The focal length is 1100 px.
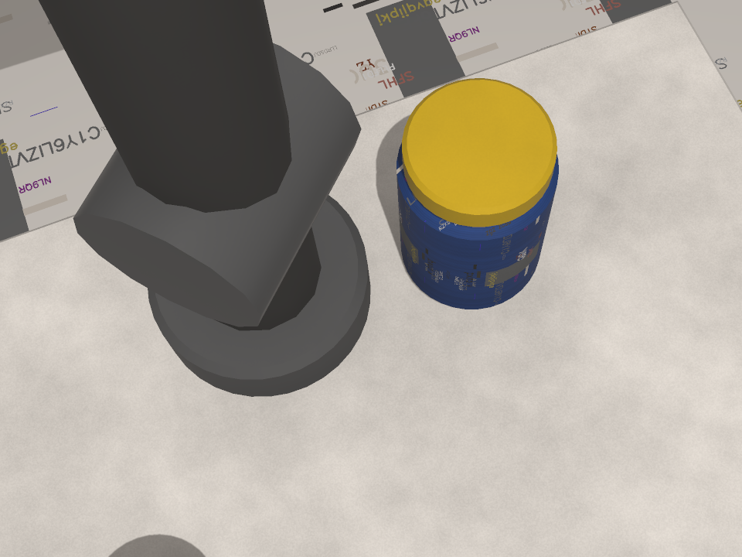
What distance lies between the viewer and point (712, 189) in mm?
528

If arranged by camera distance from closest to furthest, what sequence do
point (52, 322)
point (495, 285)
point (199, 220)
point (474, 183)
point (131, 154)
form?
point (131, 154) < point (199, 220) < point (474, 183) < point (495, 285) < point (52, 322)

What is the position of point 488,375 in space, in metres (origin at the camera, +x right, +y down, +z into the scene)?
(0.053, 0.044, 0.500)

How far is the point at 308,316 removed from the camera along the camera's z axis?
1.565 feet

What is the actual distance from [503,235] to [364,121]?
145mm

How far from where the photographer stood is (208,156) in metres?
0.33

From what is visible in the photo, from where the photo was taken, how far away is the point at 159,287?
41.7cm

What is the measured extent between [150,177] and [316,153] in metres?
0.07

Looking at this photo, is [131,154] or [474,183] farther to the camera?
[474,183]

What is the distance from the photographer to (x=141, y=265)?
40.0cm

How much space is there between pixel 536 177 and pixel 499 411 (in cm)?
12.3

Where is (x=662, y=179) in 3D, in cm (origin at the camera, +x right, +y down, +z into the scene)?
(14.1, -4.8, 53.2)

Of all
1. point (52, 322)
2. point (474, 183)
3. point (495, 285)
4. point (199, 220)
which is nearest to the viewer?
point (199, 220)

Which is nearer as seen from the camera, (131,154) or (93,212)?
(131,154)

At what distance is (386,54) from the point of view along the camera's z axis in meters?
1.38

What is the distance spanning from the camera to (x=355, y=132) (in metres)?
0.41

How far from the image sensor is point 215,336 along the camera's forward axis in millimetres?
476

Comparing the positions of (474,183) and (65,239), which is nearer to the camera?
(474,183)

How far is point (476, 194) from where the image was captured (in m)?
0.42

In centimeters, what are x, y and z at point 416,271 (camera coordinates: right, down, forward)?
(2.0, -0.3, 49.6)

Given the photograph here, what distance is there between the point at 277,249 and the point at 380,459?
0.473ft

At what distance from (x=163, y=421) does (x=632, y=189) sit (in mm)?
248

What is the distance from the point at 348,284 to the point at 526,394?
0.10 metres
